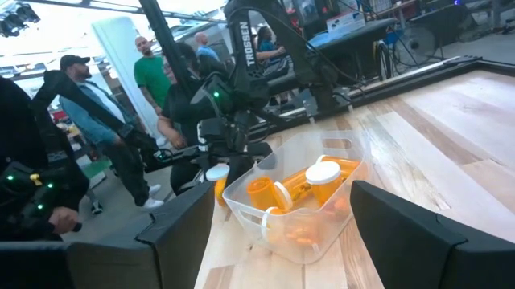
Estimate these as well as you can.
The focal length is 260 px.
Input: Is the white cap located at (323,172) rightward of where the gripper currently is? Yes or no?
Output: yes
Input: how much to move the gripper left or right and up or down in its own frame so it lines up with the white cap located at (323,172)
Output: 7.5 centimeters right / 10.2 centimeters down
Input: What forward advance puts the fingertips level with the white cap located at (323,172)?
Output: about 22.4 centimeters
